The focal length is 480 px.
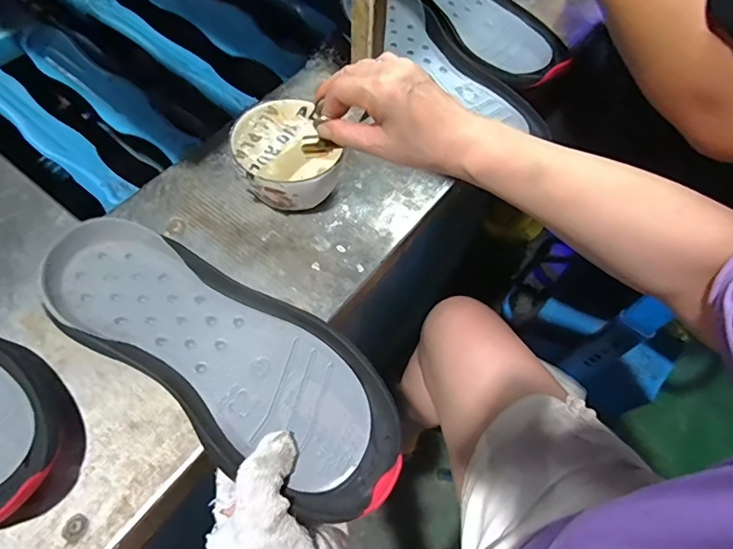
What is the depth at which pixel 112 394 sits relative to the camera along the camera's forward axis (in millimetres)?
387

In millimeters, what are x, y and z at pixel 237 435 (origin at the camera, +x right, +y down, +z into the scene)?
(-89, 111, 332)

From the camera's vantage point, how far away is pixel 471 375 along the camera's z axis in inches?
22.03

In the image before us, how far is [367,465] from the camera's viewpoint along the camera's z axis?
0.31 meters

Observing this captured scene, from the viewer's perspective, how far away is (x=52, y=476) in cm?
35.7

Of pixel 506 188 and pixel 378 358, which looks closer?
pixel 506 188

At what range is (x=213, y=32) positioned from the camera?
701 mm

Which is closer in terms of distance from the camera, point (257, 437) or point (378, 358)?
point (257, 437)

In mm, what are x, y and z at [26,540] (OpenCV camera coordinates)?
(-237, 186, 336)

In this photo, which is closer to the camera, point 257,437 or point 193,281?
point 257,437

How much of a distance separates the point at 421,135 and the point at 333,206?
0.509ft

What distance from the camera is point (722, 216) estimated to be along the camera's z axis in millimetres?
329

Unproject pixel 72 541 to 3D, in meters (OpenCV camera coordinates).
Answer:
(-0.205, 0.187, 0.337)

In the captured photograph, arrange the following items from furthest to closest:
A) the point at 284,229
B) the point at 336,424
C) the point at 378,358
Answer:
the point at 378,358
the point at 284,229
the point at 336,424

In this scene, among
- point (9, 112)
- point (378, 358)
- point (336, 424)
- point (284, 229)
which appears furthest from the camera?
point (378, 358)

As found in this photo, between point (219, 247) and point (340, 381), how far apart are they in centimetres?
19.3

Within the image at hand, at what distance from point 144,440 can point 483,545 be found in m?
0.34

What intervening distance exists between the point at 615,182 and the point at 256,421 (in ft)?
1.00

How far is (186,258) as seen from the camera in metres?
0.39

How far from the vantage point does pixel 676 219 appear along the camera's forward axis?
327 mm

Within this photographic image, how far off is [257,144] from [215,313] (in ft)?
0.54

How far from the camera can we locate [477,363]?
0.56 meters

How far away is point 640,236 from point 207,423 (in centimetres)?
33.0
